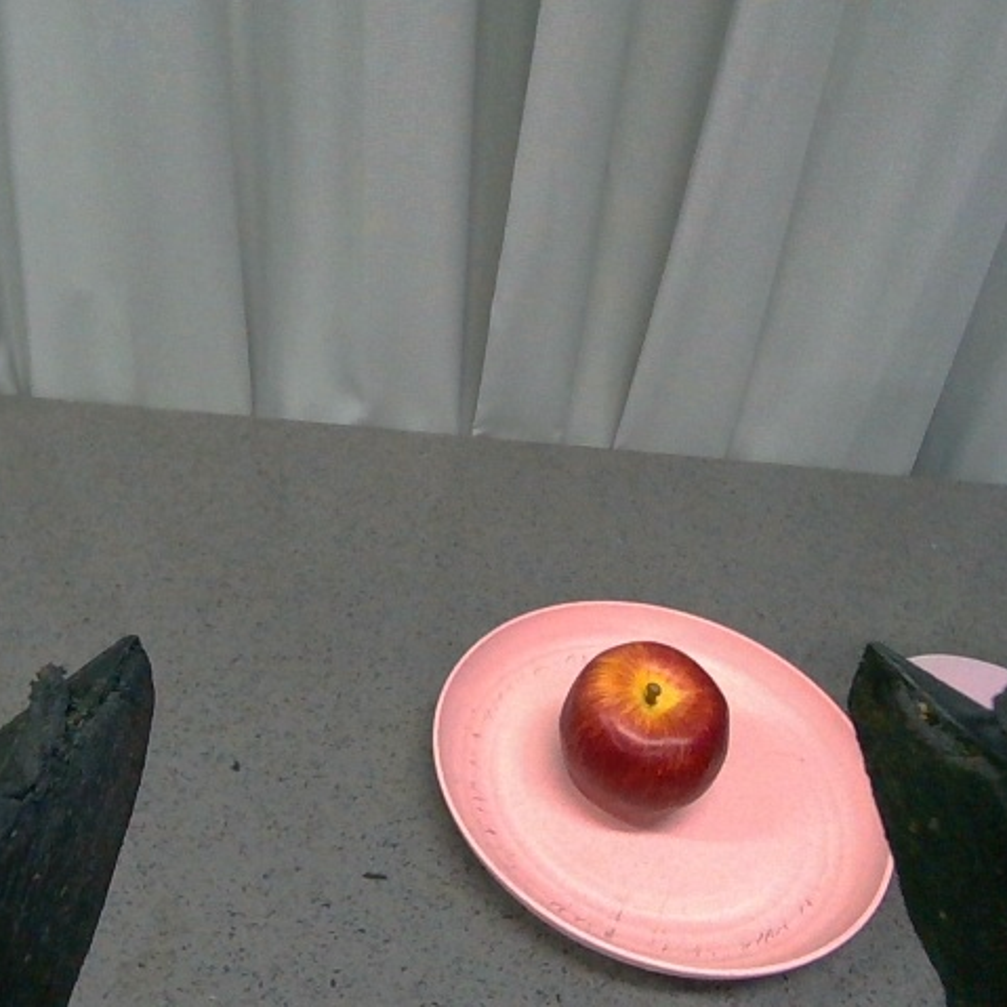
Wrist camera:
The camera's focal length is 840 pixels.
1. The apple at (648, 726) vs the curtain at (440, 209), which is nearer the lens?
the apple
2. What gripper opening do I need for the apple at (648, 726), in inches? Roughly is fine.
about 3 in
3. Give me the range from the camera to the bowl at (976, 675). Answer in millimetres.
about 465 mm
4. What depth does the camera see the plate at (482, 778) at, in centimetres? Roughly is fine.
about 42 cm
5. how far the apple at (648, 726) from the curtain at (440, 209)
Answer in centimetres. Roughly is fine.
about 42 cm
